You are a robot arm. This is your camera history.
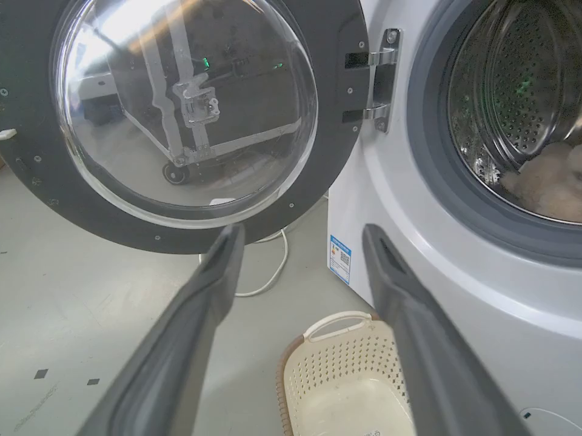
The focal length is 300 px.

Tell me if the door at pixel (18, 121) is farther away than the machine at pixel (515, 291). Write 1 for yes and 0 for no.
0
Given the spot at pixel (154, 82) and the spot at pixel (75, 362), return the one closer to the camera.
The nearer one is the spot at pixel (154, 82).
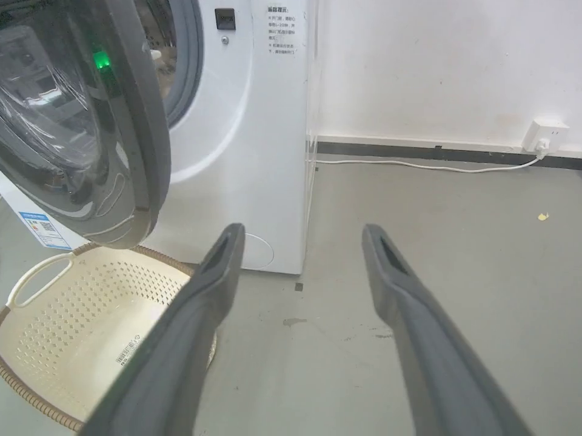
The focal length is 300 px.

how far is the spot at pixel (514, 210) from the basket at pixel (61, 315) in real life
Approximately 106.8cm.
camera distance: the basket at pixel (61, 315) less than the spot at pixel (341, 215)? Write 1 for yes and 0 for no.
1
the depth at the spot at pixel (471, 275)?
It's roughly 64.4cm from the lens.
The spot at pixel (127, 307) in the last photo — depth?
It's about 59.6cm away.
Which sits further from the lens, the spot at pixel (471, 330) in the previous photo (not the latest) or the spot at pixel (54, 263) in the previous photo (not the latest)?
the spot at pixel (54, 263) in the previous photo (not the latest)
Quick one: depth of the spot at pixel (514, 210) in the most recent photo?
That's 79.1cm.
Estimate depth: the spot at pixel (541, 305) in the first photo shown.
About 34.6cm from the camera.
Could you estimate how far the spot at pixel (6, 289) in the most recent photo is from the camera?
Close to 63.3cm.
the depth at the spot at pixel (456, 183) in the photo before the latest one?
Estimated at 42.0cm.
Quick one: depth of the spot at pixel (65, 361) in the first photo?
Looks like 60.0cm.
